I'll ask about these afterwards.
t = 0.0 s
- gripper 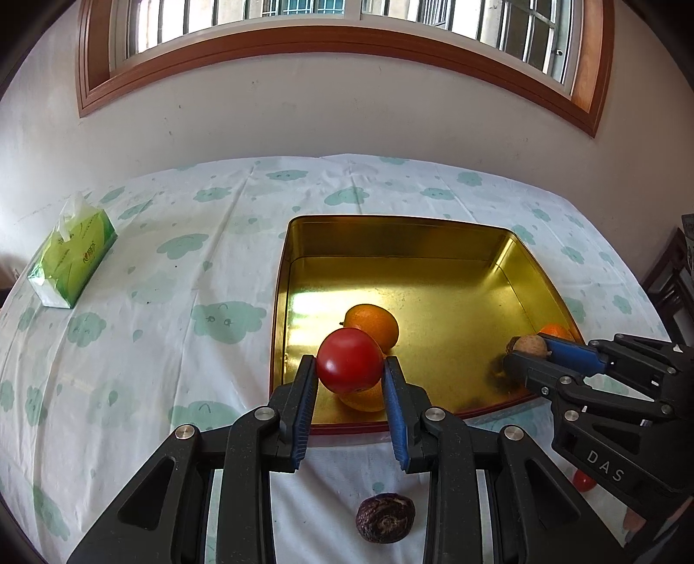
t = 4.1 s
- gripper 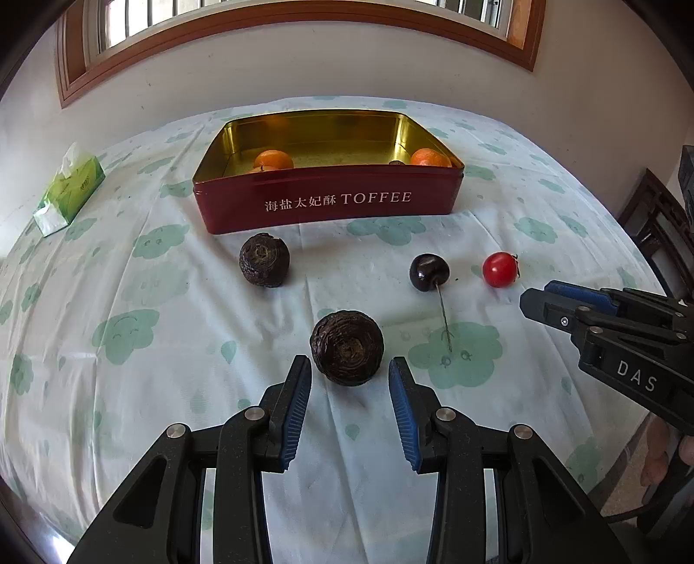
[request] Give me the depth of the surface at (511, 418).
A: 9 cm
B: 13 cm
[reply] B
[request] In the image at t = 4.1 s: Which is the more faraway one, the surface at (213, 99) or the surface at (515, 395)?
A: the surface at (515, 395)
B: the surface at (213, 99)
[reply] B
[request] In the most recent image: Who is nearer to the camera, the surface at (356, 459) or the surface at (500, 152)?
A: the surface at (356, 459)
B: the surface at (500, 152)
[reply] A
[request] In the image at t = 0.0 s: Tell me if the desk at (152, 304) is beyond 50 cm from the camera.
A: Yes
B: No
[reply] B
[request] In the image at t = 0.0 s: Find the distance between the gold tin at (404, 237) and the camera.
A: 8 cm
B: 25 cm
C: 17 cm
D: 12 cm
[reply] B
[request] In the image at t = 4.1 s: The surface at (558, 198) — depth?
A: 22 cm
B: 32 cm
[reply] B
